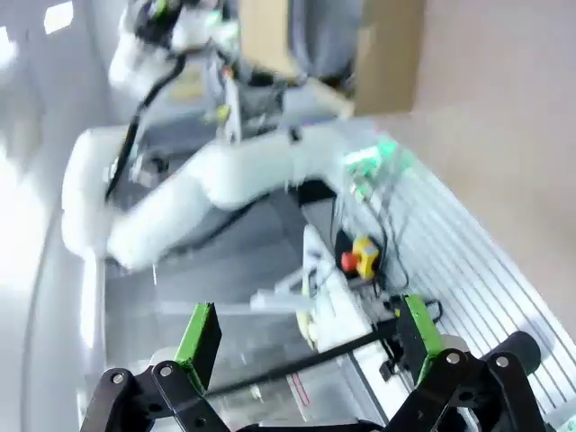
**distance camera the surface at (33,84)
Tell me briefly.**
Somewhere near 218.6 cm.

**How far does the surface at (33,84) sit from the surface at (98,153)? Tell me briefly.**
That's roughly 271.3 cm.

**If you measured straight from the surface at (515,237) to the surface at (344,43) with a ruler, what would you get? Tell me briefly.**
31.5 cm

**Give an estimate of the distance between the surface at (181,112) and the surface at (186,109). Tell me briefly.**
roughly 9.5 cm

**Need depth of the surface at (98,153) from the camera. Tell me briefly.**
Maybe 65.1 cm.

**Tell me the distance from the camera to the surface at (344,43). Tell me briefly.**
Looks like 38.6 cm.

